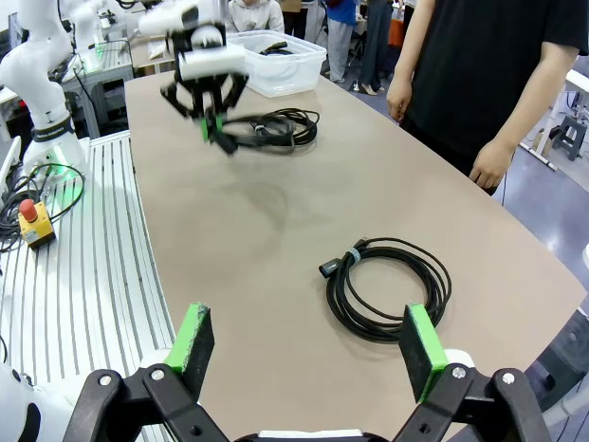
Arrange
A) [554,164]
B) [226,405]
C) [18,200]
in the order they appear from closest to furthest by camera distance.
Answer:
[226,405]
[18,200]
[554,164]

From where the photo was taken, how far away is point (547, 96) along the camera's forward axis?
1.821ft

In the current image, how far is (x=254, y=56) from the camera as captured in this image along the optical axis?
792 millimetres

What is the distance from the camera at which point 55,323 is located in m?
0.498

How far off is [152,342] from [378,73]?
12.131 ft

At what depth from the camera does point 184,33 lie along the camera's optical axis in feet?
1.169

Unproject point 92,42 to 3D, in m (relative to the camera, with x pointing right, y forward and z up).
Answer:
(-1.145, 1.516, 1.019)

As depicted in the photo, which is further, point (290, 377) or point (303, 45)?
point (303, 45)

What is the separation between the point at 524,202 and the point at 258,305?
8.217ft

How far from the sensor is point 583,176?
2595 mm

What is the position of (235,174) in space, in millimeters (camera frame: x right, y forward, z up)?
(-105, 601, 84)

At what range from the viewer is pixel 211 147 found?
2.179 ft

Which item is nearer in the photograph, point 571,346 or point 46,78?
point 46,78

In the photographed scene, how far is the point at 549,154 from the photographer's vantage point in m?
2.842

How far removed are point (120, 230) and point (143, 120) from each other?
272 mm

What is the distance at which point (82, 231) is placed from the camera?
0.675 m

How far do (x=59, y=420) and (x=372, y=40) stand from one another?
3.624 metres

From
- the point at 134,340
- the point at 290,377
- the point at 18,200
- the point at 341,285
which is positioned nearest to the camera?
the point at 290,377

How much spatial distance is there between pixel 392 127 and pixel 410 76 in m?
0.223

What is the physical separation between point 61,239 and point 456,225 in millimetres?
811

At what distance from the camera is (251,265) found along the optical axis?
0.448 m

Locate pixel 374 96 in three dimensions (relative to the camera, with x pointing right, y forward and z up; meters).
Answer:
(0.828, 3.347, 1.301)

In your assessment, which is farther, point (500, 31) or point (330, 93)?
point (330, 93)
